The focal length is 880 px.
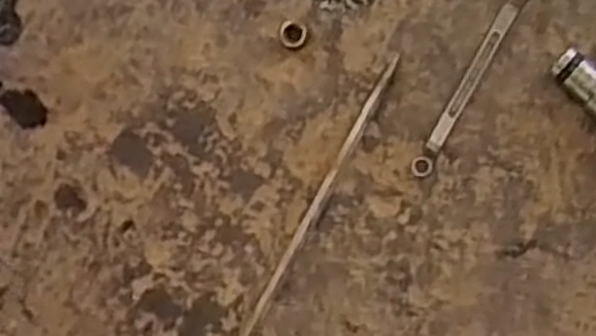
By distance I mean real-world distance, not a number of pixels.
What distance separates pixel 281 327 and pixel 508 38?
0.749ft

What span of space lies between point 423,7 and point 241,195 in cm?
16.1

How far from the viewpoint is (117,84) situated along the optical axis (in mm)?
560

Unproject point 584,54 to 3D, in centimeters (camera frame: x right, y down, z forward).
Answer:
(17.5, -6.9, 52.8)

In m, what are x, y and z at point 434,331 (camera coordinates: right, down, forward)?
(0.086, 0.103, 0.541)

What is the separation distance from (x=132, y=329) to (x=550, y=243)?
0.883 feet

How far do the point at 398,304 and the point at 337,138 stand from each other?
110mm

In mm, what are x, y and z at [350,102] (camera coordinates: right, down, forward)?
(33, -40, 545)

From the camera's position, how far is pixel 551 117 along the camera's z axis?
0.532 metres

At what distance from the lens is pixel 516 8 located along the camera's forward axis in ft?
1.733

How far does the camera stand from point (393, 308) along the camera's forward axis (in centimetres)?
54.3

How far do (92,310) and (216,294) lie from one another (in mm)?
79

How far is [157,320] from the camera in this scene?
55.9cm

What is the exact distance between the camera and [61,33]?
56.5cm

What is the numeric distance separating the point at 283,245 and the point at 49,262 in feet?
0.486

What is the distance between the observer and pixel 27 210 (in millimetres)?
564

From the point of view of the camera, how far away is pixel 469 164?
537 millimetres

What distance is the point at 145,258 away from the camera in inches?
21.99
